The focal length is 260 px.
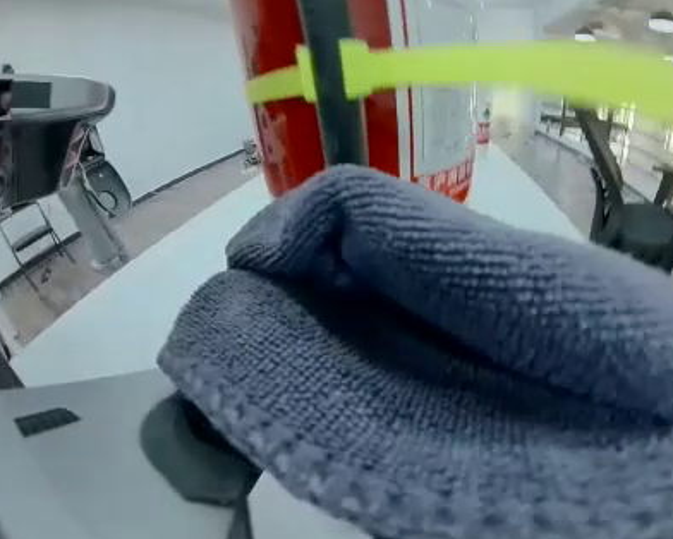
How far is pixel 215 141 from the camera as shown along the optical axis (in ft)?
12.377

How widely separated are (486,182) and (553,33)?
516.6 centimetres

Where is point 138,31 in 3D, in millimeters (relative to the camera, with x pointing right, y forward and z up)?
(-2640, 1943, 2908)

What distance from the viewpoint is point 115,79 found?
2028 millimetres

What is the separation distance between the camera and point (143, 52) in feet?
7.067

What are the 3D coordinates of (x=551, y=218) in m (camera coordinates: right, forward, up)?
(0.304, 0.298, 0.058)

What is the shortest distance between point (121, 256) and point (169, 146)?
7.046ft

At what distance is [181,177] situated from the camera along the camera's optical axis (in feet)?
11.246

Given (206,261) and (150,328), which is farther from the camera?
(206,261)

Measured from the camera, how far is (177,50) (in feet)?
8.391

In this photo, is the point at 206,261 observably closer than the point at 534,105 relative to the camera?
Yes

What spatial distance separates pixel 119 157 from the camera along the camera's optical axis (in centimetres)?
248.6

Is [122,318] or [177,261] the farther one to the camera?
[177,261]

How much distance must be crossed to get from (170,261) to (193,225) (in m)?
0.108

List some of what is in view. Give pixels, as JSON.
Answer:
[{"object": "cloth", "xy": [515, 344]}]

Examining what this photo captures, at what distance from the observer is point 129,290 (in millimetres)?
273

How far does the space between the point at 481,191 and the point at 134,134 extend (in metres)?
3.936

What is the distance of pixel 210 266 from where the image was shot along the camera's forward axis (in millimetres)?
306
